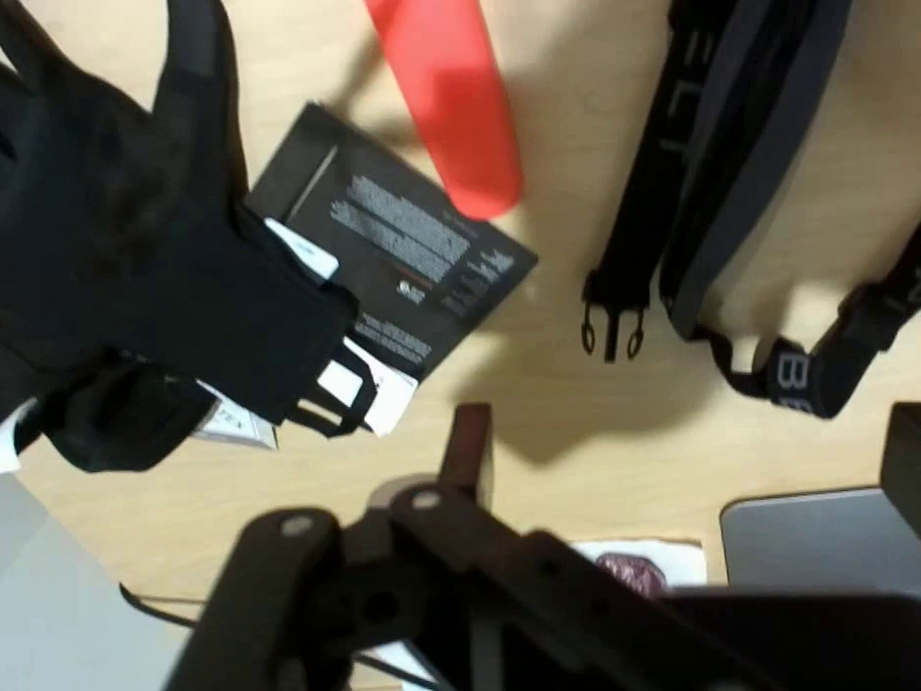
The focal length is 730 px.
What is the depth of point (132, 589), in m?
0.564
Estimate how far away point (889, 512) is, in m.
0.452
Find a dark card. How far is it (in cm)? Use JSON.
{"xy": [404, 238], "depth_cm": 35.4}
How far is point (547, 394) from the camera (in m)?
0.414
